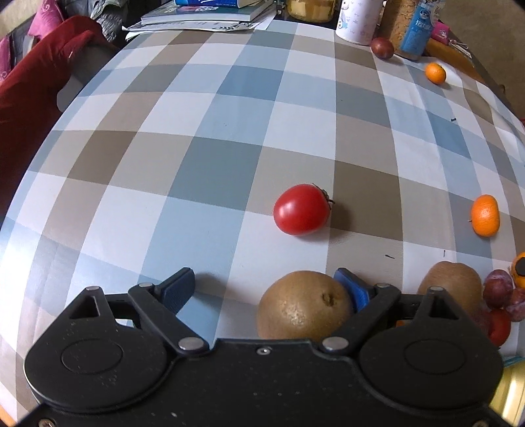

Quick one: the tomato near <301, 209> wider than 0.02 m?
yes
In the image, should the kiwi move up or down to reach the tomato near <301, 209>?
up
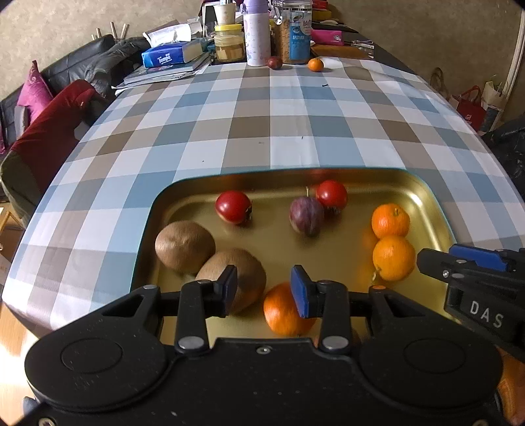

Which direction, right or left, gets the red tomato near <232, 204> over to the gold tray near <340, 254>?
right
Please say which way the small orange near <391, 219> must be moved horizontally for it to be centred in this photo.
left
